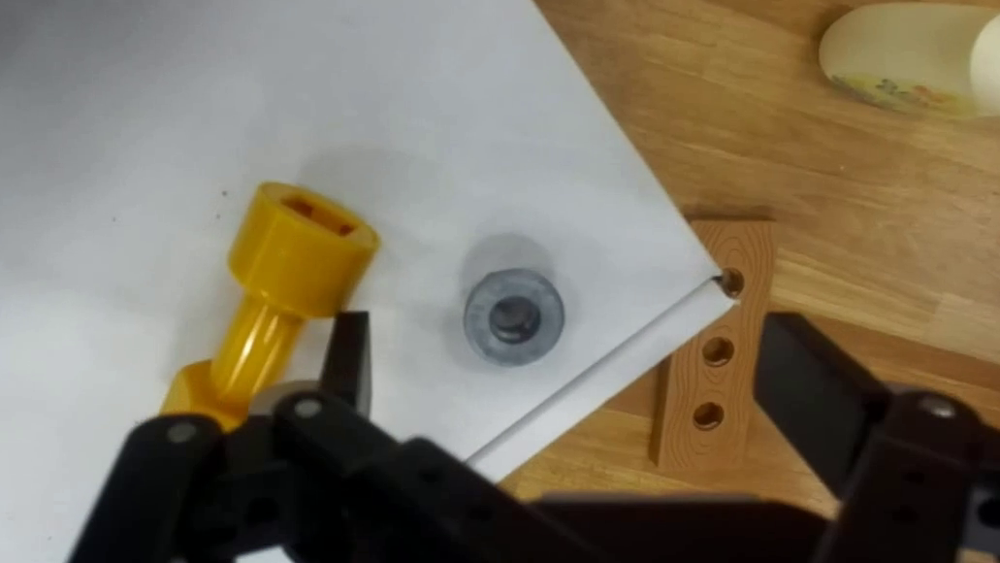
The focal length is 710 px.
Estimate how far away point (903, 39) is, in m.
0.242
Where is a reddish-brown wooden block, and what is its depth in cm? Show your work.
Location: (712, 381)
Edge pixels: (691, 477), (733, 220)
Apparent size = sqrt((733 - 691)^2 + (477 - 220)^2) = 260 px
Real size: about 12.0 cm
Distance = focal length * real size / apparent size = 710 * 12.0 / 260 = 32.8 cm
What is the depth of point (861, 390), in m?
0.126
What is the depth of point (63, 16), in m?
0.155
